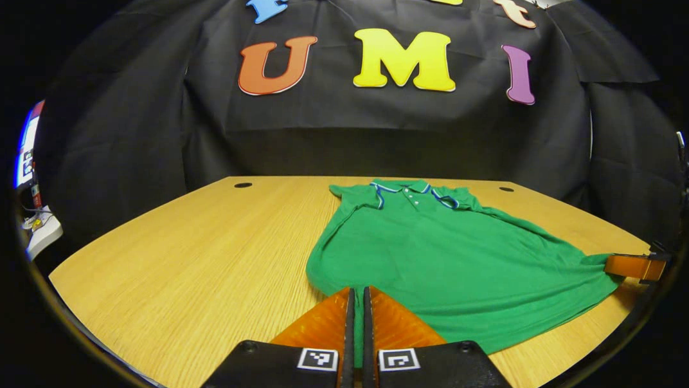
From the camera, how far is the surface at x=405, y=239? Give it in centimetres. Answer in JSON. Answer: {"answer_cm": 27.1}
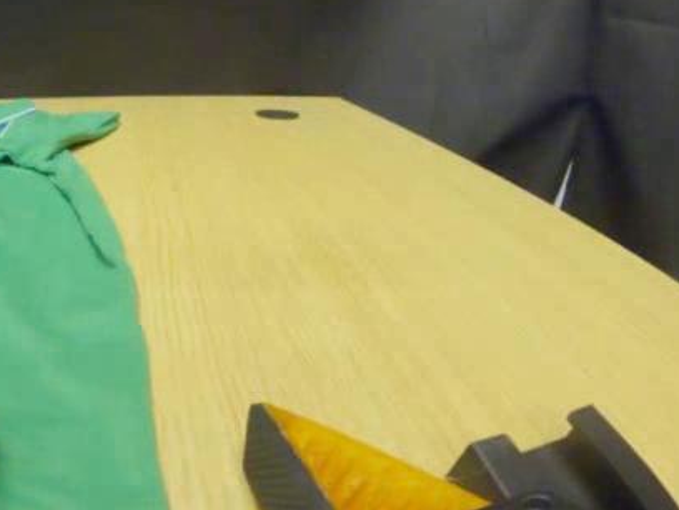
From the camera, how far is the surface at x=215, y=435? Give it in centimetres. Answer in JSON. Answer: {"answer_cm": 17.9}
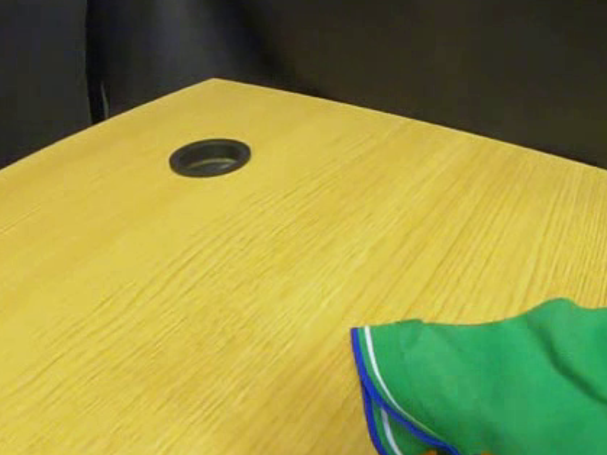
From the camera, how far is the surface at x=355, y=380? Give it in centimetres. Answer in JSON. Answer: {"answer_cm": 16.1}
